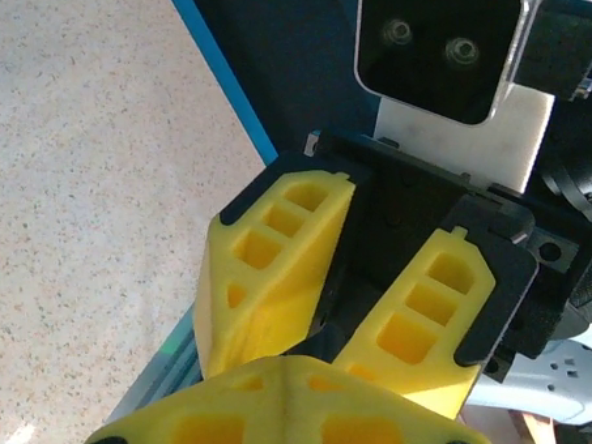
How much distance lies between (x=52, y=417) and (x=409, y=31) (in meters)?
0.35

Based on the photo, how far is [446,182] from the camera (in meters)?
0.15

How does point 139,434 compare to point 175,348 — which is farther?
point 175,348

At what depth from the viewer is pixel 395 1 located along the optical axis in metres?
0.13

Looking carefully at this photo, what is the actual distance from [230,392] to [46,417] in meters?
0.34

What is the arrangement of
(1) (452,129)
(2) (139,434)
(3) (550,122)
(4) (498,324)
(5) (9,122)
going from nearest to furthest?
(2) (139,434), (4) (498,324), (1) (452,129), (3) (550,122), (5) (9,122)

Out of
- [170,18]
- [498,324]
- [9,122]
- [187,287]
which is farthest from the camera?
[170,18]

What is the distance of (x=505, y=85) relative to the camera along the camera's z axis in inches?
5.26

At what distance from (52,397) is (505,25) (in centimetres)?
36.7

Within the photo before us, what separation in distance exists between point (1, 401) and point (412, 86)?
328 millimetres

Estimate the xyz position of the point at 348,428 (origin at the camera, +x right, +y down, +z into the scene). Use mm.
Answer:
(7, 29, 72)

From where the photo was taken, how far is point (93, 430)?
0.38 m

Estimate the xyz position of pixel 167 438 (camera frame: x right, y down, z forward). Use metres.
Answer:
(-0.016, 0.028, 0.066)

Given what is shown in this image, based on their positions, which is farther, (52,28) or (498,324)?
(52,28)

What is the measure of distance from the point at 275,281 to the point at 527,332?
3.37 inches

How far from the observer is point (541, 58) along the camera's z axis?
12.6cm

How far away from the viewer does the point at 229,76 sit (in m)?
0.68

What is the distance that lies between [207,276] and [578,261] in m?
0.11

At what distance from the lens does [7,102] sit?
1.255 feet

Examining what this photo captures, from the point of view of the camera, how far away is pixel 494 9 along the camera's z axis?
120 millimetres

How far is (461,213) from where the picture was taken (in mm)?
140

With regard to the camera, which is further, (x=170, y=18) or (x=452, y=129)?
(x=170, y=18)

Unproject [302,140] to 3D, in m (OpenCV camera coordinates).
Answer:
(0.009, -0.116, 0.716)
